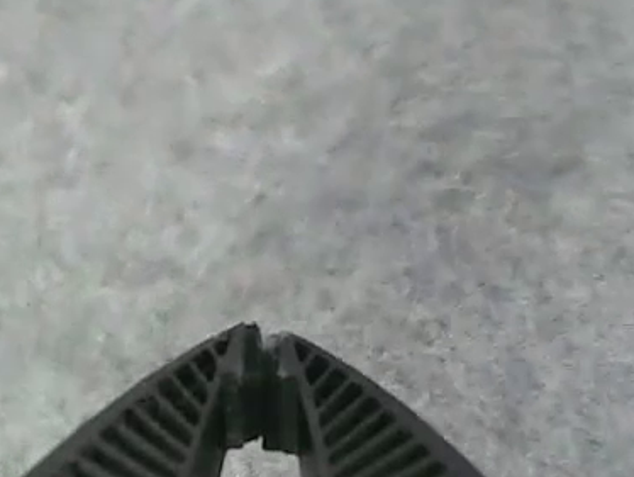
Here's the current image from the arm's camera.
The grey mat at (495,124) is at a depth of 0.23 meters.
The depth of the point at (592,150) is 0.23 meters.
Along the camera's viewing axis, the point at (444,12) is 0.24 meters out.
Along the camera's viewing axis, the point at (299,277) is 0.23 meters out.
The depth of the point at (400,180) is 0.23 meters.
